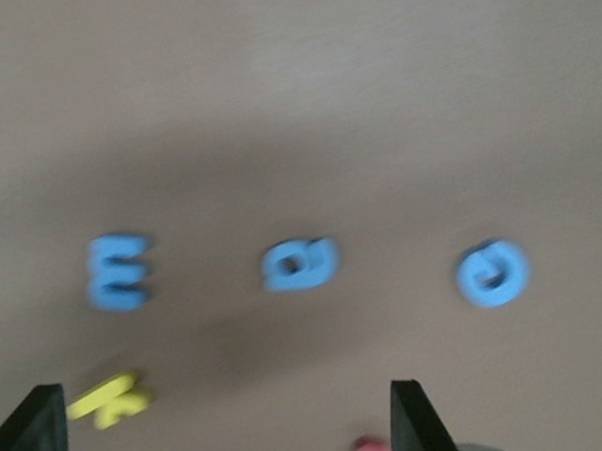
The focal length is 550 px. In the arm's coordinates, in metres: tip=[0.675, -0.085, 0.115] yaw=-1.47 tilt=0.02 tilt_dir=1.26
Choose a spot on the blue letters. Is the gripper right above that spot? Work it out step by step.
Blue letters: pixel (298, 266)
Spot straight below the gripper: (246, 278)
Gap right in the image ≈ 0.027 m
Gap up in the image ≈ 0.007 m
Image right, in the arm's axes = (cos(yaw), sin(yaw)) = (cos(-1.47), sin(-1.47)) = (0.101, -0.995)
Image up, in the arm's axes = (-sin(yaw), cos(yaw)) = (0.995, 0.101)
Move = gap right * image right + gap up * image up = 0.027 * (0.101, -0.995) + 0.007 * (0.995, 0.101) = (0.010, -0.026) m
Goal = tip + move = (0.675, -0.085) + (0.010, -0.026) = (0.685, -0.111) m
Length of the move = sqrt(0.010^2 + (-0.026)^2) = 0.028 m
Lined up (within 0.02 m)? 0.028 >= 0.02, so no
